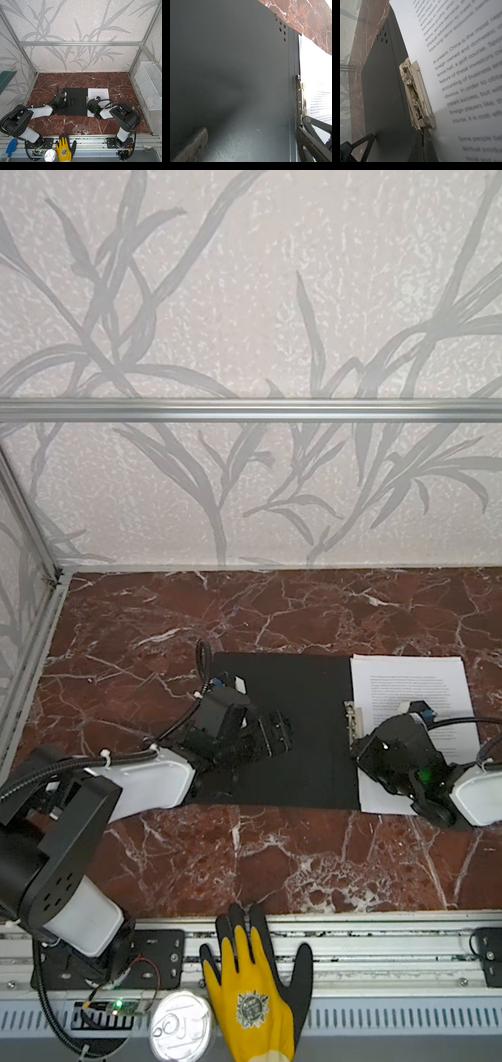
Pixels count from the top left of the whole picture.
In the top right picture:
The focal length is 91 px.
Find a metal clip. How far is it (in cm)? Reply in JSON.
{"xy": [417, 95], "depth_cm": 10.0}
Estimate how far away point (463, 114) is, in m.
0.068
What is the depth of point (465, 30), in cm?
6.6
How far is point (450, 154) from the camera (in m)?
0.077
